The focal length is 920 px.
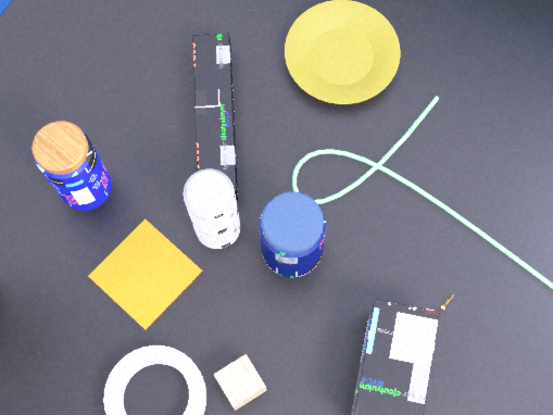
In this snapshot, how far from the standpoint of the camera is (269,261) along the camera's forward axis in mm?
1026

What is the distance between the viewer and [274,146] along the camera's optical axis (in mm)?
1113

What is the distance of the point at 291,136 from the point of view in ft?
3.66

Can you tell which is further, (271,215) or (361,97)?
(361,97)

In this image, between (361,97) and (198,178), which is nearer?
(198,178)

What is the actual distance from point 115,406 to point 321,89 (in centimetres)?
44.5

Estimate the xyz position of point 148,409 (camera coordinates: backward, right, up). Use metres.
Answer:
(-1.019, -0.142, -0.224)

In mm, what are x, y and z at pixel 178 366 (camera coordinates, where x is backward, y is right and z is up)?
(-1009, -107, -175)

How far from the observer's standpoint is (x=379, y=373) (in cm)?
95.2

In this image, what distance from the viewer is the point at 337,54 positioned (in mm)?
1145

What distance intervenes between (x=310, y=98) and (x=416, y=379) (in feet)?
1.24

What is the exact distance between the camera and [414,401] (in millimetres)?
942

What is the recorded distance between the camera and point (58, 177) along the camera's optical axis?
3.215 feet

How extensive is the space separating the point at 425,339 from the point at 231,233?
0.808ft

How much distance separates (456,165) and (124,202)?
15.79 inches

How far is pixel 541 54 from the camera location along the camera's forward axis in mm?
1145

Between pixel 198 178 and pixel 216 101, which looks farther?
pixel 216 101
